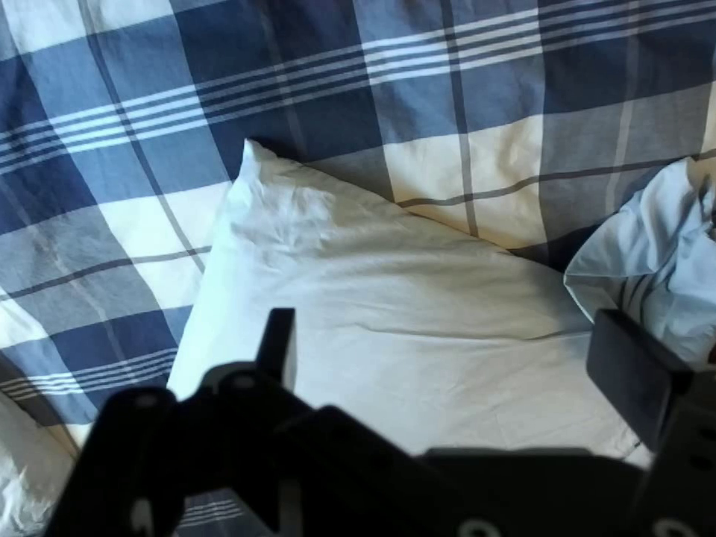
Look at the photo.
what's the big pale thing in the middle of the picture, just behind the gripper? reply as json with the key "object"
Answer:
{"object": "pillow"}
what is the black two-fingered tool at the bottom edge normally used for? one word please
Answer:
gripping
So how far away from us is the point at (x=54, y=48) in this picture, in cm?
Answer:
48.3 centimeters
Distance of the crumpled pale cloth at (x=691, y=283) from camera < 30 centimeters? Write 1 for yes and 0 for no.
Answer:
0
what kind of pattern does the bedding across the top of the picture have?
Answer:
It has a plaid pattern in navy, grey and cream with thin white stripes.
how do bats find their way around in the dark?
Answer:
Most bats use echolocation, making high-pitched sounds and listening for the echoes.
Tell me the distance from the camera to the white pillow at (x=407, y=328). Report lengths in cm.
Answer:
59.9 centimeters
Tell me how far it is between the crumpled pale cloth at (x=691, y=283) and the white pillow at (x=407, y=328). Report lengths in cm.
Answer:
31.5 centimeters
